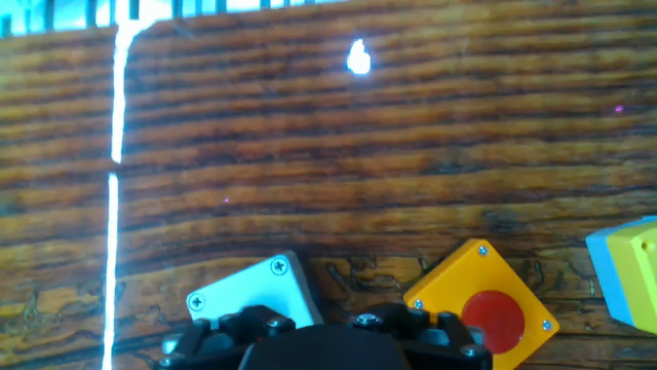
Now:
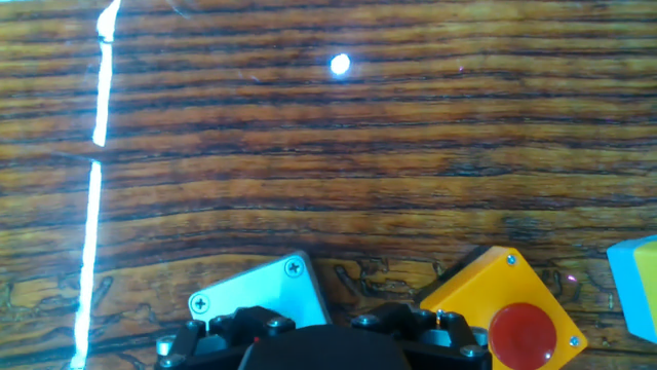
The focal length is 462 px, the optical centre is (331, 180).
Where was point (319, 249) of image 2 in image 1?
[311, 249]
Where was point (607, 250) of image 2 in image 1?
[586, 238]
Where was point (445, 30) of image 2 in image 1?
[420, 35]
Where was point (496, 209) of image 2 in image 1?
[476, 204]
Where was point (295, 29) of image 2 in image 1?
[280, 45]
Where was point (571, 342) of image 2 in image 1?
[544, 327]
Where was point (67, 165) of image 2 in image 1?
[81, 182]
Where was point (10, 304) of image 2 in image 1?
[37, 311]
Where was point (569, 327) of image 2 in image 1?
[539, 312]
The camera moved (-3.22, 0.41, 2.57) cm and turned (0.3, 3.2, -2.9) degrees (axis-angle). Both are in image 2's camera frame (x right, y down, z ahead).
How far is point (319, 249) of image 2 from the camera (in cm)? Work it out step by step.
Same point in image 1: (311, 249)
Lens distortion: small
Without the rotation = (311, 249) rotated by (-0.3, -3.2, 2.9) degrees = (281, 250)
Shift in x = 281 - 319 = -38 px
Pixels from centre = 281 - 331 = -50 px
Depth = (focal length * move right - pixels from centre * move ahead) / shift = (462 * (-3.22) - (-50) * 2.57) / (-38) = (-1487.64 - (-128.5)) / (-38) = -1359.14 / (-38) = 35.8 cm
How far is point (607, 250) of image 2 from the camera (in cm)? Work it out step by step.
Same point in image 1: (586, 238)
Lens distortion: small
Without the rotation = (586, 238) rotated by (-0.3, -3.2, 2.9) degrees = (550, 251)
Shift in x = 550 - 607 = -57 px
Pixels from centre = 550 - 331 = 219 px
Depth = (focal length * move right - pixels from centre * move ahead) / shift = (462 * (-3.22) - 219 * 2.57) / (-57) = (-1487.64 - 562.83) / (-57) = -2050.47 / (-57) = 36.0 cm
